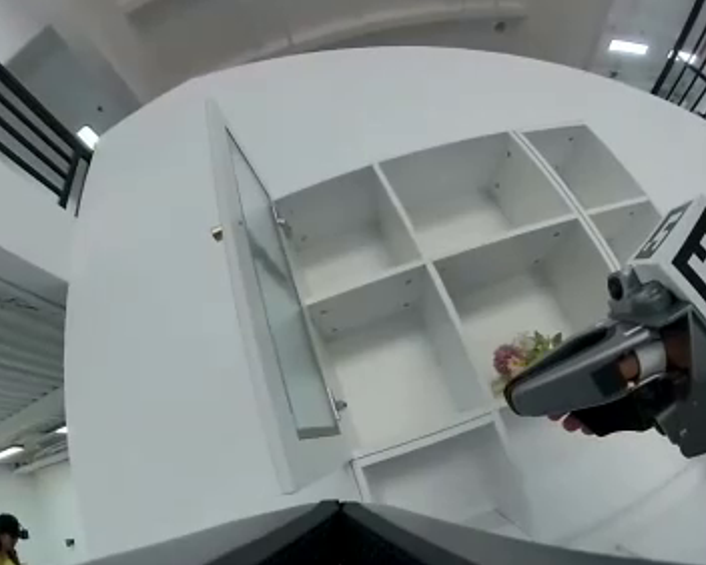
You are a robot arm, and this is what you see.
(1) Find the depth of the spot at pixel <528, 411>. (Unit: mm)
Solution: ~186 mm
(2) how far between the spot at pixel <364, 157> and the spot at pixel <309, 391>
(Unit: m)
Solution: ~0.963 m
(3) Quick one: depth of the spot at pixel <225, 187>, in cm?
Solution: ~39.7 cm
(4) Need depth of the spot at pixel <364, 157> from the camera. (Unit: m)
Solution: ~1.127 m
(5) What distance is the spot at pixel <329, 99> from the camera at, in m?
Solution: ~1.347 m
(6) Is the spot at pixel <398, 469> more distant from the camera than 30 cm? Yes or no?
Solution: Yes
